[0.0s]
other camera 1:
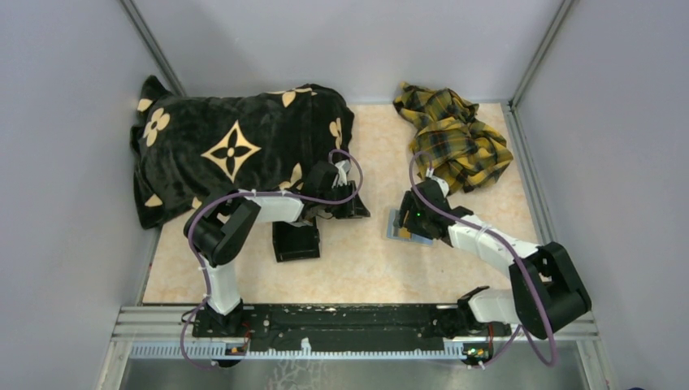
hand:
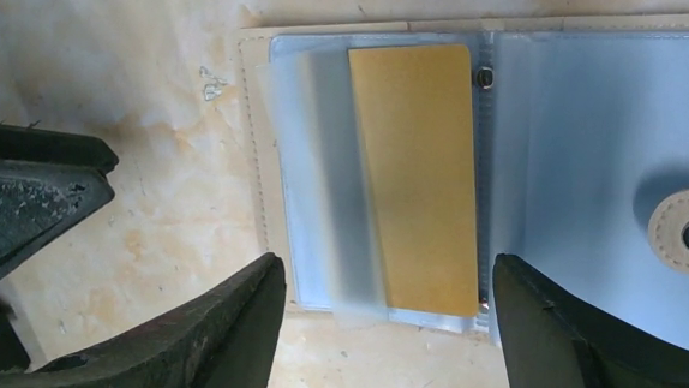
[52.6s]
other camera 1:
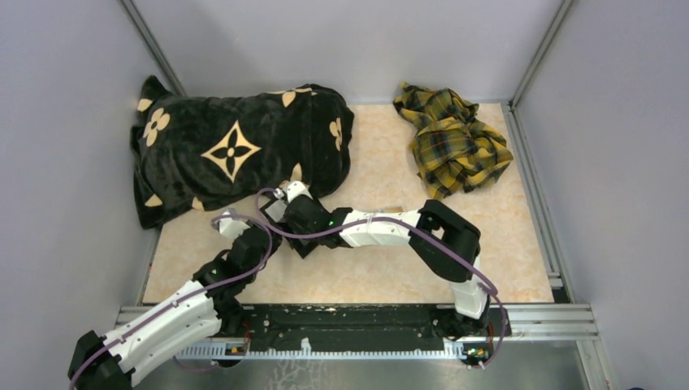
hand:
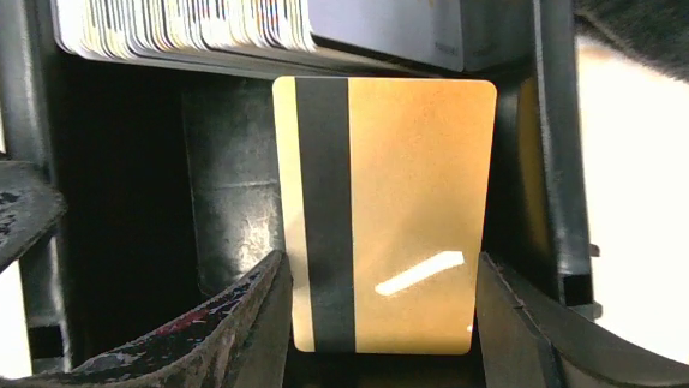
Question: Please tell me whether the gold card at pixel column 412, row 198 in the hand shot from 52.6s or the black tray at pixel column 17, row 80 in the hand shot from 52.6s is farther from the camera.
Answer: The gold card, it's more distant.

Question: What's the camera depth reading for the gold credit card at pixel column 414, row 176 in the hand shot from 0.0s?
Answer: It's 15.9 cm away.

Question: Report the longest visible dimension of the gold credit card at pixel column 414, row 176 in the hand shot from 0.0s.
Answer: It comes to about 8.5 cm.

